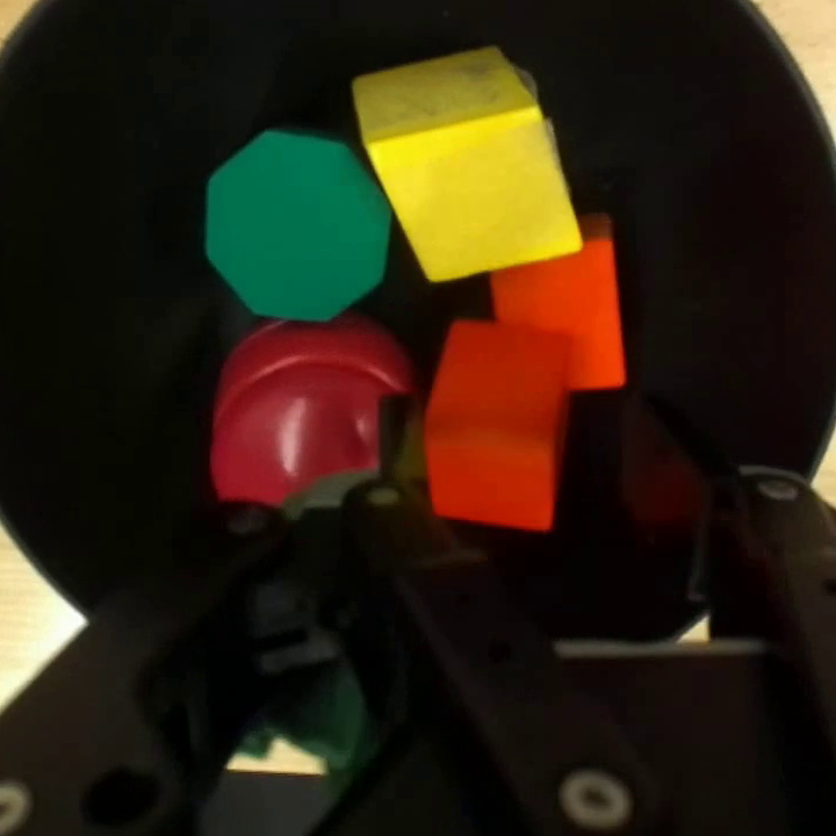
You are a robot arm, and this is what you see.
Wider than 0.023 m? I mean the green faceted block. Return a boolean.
True
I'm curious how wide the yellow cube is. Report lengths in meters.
Roughly 0.033 m.
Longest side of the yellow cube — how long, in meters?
Roughly 0.047 m.
